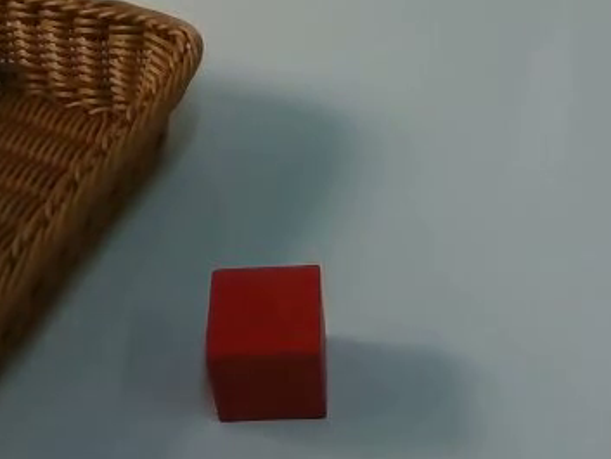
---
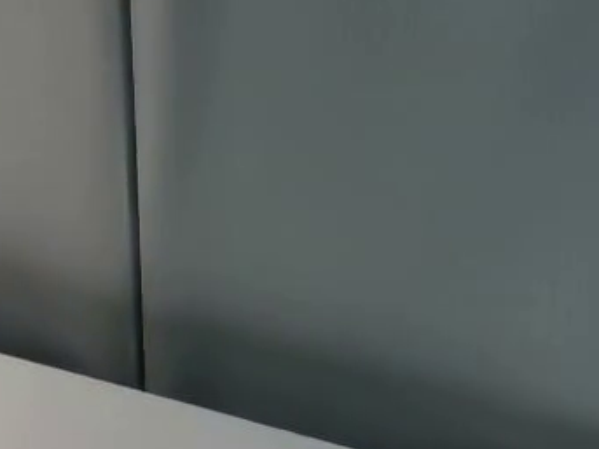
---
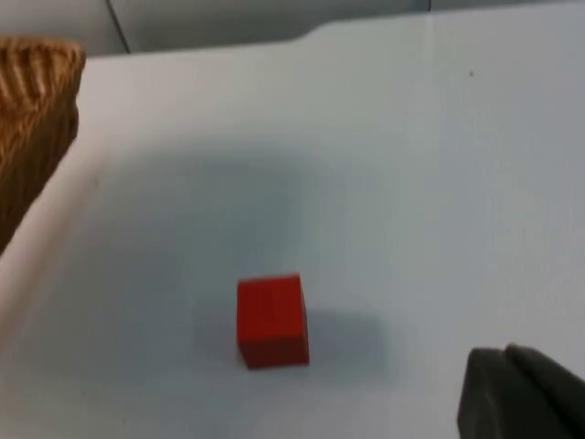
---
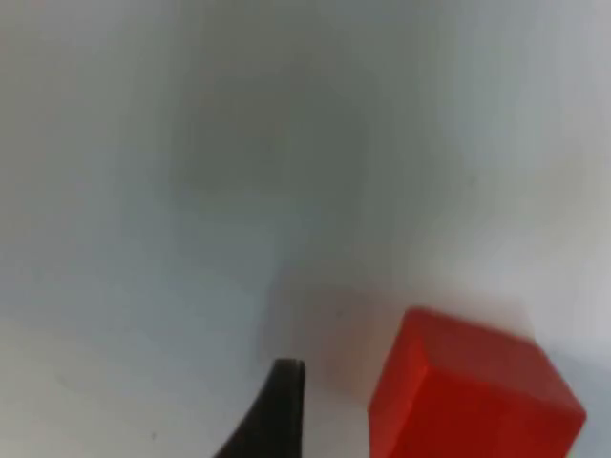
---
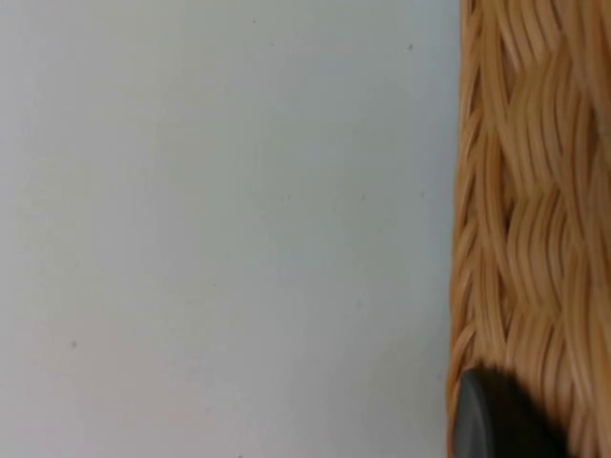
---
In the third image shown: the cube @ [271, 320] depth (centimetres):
40
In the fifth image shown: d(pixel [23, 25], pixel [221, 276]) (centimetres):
10
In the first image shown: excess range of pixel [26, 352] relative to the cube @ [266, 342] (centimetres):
8
